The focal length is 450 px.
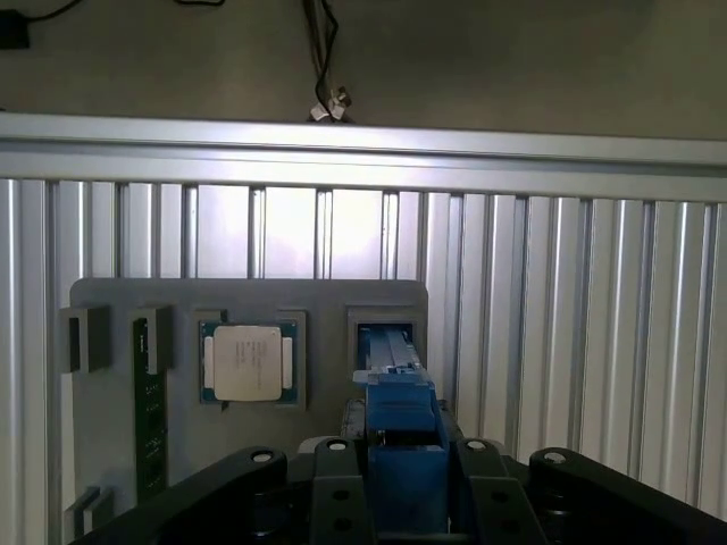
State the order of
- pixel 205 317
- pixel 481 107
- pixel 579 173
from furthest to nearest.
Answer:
pixel 481 107 > pixel 579 173 > pixel 205 317

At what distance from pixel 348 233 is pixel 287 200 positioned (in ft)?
0.132

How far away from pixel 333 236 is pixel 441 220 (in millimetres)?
65

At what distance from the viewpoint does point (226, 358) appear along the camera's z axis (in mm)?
243

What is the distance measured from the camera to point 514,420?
0.275 meters

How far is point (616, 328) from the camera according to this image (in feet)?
0.905

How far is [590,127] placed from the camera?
1.086m

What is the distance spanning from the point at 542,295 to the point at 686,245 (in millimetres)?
98

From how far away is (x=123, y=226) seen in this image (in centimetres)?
26.0

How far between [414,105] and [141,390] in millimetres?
989

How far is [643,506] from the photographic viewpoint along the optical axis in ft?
0.268

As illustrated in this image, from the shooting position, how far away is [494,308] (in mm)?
272

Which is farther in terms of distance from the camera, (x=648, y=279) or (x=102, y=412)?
(x=648, y=279)

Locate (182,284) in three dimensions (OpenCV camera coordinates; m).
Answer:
(-0.104, 0.004, 0.256)

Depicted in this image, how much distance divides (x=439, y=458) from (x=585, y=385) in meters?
0.207

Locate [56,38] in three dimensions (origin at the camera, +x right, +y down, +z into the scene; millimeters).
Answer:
(-715, -559, 1030)

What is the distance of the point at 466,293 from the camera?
0.887ft

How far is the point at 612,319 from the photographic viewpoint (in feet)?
0.904

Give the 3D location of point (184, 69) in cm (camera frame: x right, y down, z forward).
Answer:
(-42.2, -49.2, 104.8)

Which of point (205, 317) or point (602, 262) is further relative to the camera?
point (602, 262)

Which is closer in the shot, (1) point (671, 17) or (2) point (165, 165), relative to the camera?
(2) point (165, 165)

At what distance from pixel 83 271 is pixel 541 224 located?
27.4 centimetres

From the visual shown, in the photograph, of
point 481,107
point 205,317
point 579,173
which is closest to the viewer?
point 205,317
